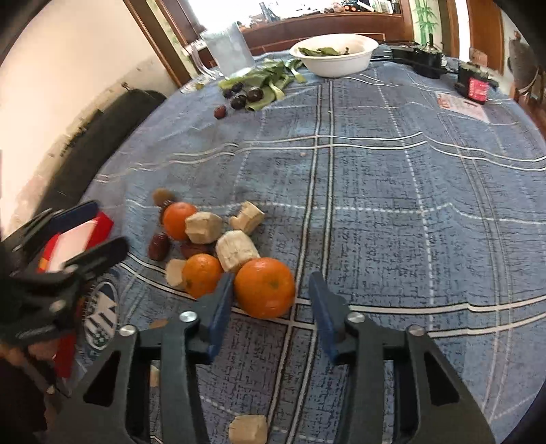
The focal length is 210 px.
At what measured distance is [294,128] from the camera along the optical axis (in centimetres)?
21.1

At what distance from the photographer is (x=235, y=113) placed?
283mm

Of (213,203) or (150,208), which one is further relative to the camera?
(150,208)

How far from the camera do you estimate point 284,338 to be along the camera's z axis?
11.3cm

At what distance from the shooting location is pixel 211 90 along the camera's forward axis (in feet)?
1.332

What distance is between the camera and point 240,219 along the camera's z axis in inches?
5.86

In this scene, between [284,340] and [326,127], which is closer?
[284,340]

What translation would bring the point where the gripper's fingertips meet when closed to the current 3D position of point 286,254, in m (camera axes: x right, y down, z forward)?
(0.010, -0.017, 0.014)

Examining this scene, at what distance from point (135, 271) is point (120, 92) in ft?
5.118

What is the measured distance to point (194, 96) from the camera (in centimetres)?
42.1

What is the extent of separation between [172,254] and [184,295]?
0.044m

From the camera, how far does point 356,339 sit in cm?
6.4

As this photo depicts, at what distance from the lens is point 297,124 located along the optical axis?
0.716ft

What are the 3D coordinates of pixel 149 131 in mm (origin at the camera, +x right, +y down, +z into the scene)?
(-286, -222, 401)

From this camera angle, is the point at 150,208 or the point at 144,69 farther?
the point at 144,69

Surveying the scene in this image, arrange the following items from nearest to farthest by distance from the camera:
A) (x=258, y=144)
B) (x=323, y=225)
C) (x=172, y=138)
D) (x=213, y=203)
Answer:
(x=323, y=225) < (x=213, y=203) < (x=258, y=144) < (x=172, y=138)

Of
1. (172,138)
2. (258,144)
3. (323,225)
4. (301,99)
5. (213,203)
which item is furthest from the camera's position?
(172,138)

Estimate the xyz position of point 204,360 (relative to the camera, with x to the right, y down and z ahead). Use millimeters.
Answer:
(-24, 49, 62)

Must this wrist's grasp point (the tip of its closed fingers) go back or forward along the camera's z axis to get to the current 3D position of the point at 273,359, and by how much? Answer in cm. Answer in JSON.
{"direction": "back", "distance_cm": 2.2}

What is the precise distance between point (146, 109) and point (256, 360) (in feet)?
4.611

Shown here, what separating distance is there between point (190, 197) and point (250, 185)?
0.070 m

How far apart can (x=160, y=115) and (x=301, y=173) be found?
18.69 inches

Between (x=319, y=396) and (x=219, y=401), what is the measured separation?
6.5 centimetres

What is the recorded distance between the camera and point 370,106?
0.200 m

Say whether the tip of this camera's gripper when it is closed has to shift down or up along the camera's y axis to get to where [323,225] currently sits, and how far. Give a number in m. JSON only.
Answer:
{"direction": "up", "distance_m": 0.036}

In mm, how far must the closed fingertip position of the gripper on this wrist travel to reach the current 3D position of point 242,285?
27

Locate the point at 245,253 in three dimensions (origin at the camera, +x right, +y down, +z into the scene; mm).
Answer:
(-15, 17, 129)
